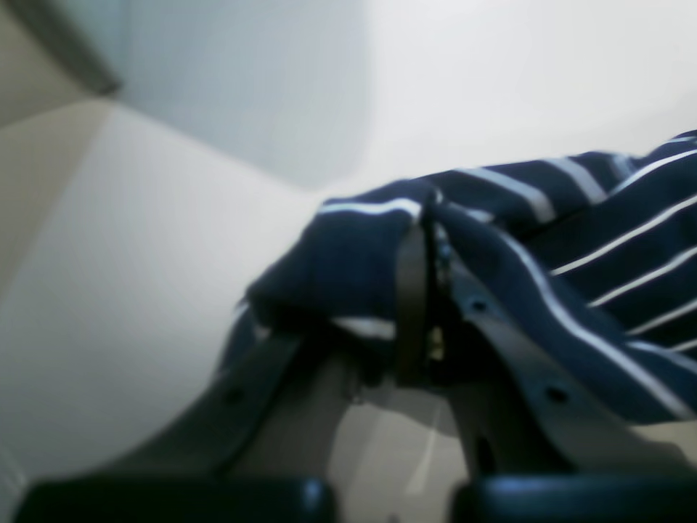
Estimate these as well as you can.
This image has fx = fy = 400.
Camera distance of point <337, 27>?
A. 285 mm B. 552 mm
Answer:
A
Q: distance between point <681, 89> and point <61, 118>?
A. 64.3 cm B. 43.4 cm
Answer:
B
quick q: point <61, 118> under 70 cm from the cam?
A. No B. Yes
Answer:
B
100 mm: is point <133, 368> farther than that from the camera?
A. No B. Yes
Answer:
B
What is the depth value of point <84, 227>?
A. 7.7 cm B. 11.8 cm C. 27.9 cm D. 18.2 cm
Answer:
C
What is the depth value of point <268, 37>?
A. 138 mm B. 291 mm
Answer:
B
